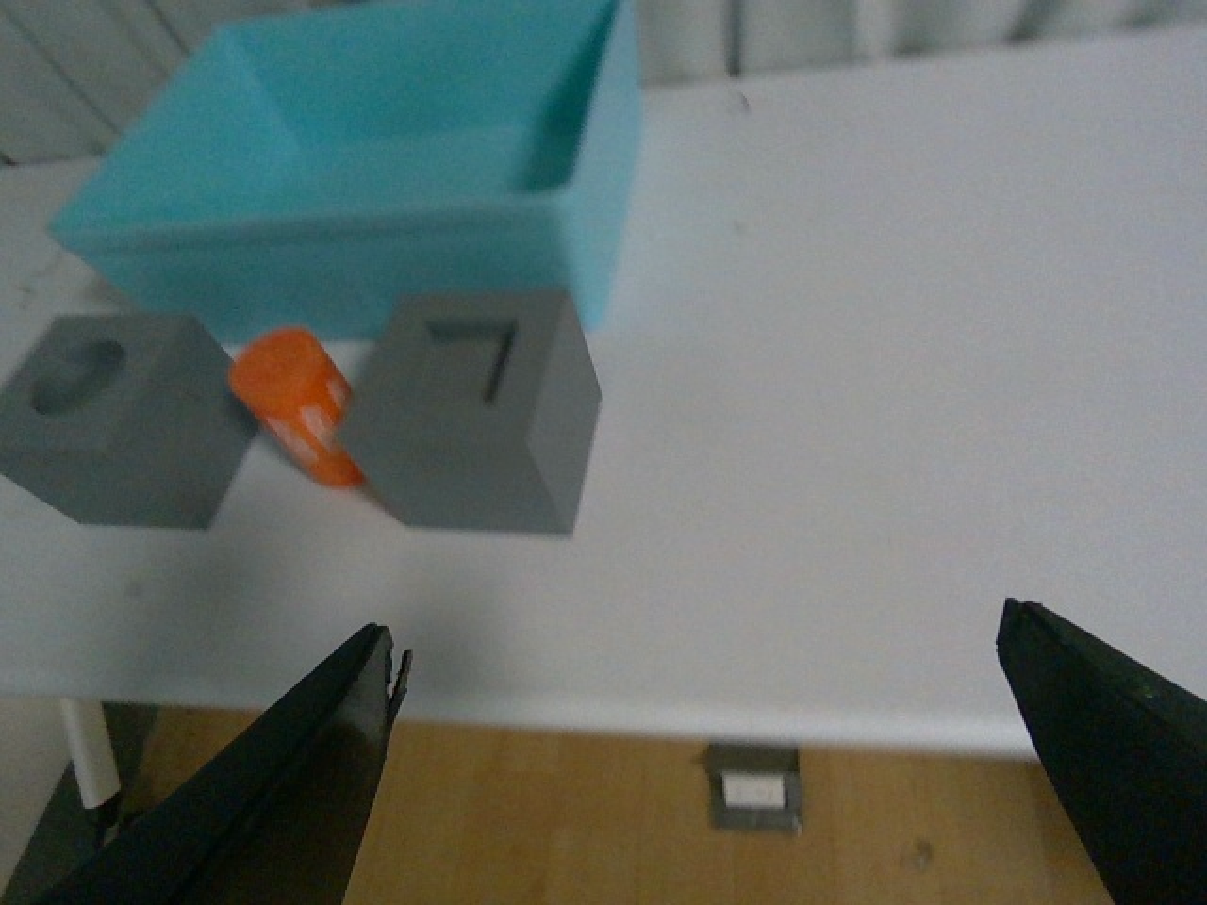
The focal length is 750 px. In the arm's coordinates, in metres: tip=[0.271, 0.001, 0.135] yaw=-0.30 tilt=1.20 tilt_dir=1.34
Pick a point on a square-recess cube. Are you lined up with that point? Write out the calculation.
Square-recess cube: at (474, 413)
Spot straight below the gripper: (732, 899)
Error right in the picture ≈ -0.088 m
Error up in the picture ≈ 0.171 m
Picture right, in the arm's axes = (cos(yaw), sin(yaw)) = (cos(-0.30), sin(-0.30)) = (0.955, -0.296)
Picture up, in the arm's axes = (-sin(yaw), cos(yaw)) = (0.296, 0.955)
Move = error right × picture right + error up × picture up = -0.088 × (0.955, -0.296) + 0.171 × (0.296, 0.955) = (-0.033, 0.189) m
Goal = tip + move = (0.271, 0.001) + (-0.033, 0.189) = (0.238, 0.190) m
Distance to move = √((-0.033)² + 0.189²) = 0.192 m
Lined up (within 0.02 m)? 0.192 ≥ 0.02, so no
